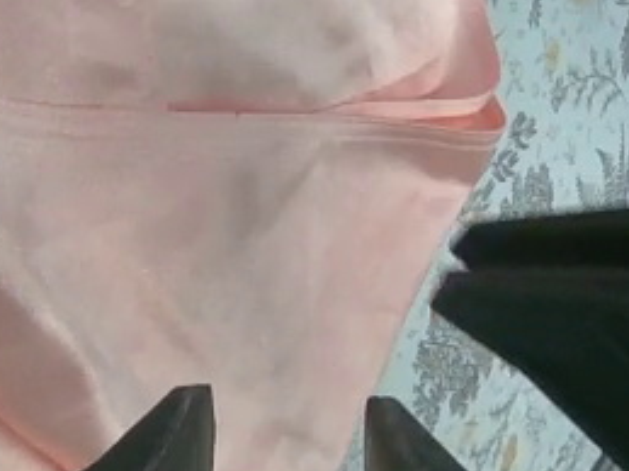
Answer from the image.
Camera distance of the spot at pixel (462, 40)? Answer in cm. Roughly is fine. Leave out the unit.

37

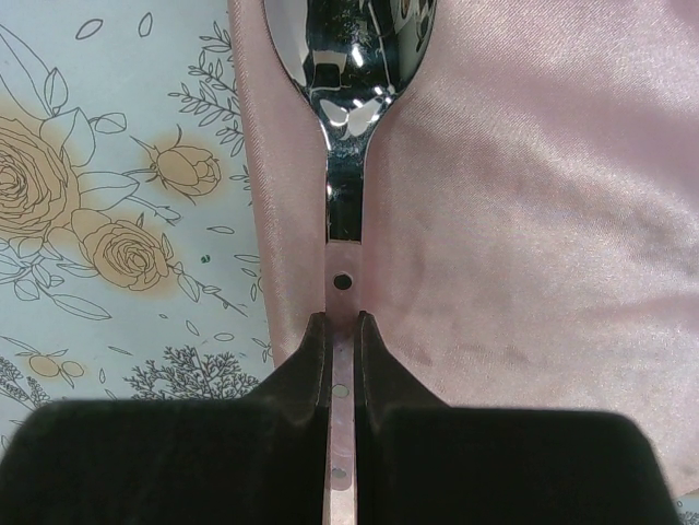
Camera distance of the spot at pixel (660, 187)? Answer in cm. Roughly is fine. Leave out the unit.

14

